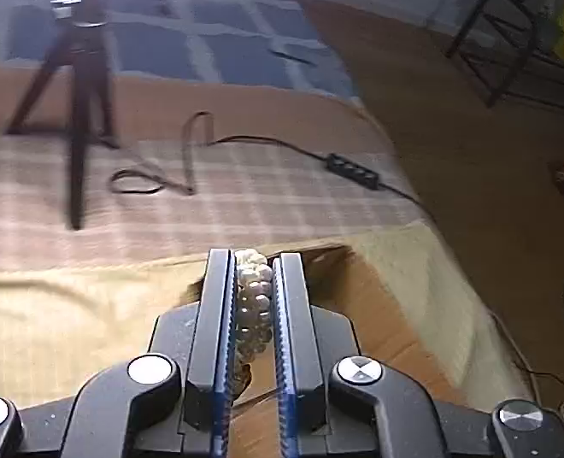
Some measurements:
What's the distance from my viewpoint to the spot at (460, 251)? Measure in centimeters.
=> I'd estimate 124.6 cm.
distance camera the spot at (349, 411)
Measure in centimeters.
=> Somewhere near 8.0 cm.
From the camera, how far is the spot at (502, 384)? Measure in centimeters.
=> It's about 51.4 cm away.
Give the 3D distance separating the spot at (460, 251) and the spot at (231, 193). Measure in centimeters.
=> I'd say 86.7 cm.
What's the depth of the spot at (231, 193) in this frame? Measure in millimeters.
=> Close to 536 mm.
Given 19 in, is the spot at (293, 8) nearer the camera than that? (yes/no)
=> No.
